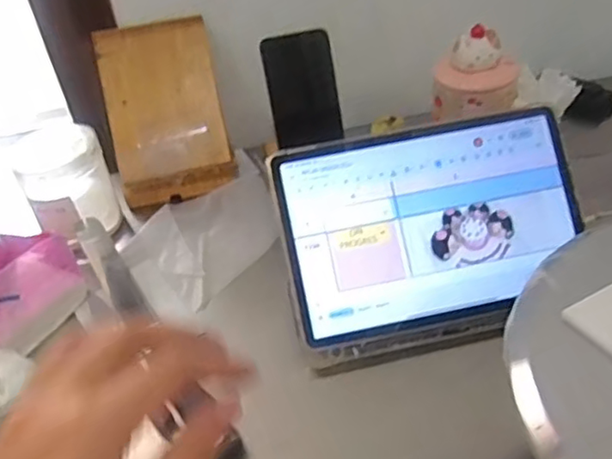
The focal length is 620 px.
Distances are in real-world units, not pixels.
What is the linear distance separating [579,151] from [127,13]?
56.2 centimetres

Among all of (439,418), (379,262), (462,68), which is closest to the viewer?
(439,418)

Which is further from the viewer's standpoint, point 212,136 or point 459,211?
point 212,136

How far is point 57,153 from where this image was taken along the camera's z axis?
25.04 inches

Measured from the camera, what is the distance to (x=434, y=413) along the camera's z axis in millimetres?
455

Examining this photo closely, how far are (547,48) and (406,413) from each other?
1.580 feet

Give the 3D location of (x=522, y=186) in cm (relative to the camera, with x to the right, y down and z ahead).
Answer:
(18.4, -3.6, 52.8)

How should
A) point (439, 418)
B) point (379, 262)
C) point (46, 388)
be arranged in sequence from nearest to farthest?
point (46, 388)
point (439, 418)
point (379, 262)

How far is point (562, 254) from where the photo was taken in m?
0.399

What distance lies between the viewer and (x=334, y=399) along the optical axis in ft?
1.625

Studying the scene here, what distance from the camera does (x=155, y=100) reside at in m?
0.698

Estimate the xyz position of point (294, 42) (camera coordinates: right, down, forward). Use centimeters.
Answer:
(-1.2, -19.3, 63.9)

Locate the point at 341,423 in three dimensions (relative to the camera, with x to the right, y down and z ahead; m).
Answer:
(0.028, 0.149, 0.478)

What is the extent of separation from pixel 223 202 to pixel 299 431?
0.282 metres

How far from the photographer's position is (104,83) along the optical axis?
0.699 meters

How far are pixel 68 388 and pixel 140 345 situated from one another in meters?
0.034

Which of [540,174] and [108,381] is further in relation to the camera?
[540,174]

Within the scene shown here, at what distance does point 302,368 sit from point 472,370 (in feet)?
0.470

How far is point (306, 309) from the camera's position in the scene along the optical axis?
1.669 feet

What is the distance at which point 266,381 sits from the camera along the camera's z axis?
1.708 feet

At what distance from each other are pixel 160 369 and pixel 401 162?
1.075ft

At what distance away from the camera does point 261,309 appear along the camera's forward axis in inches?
22.72

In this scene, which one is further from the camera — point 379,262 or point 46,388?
point 379,262
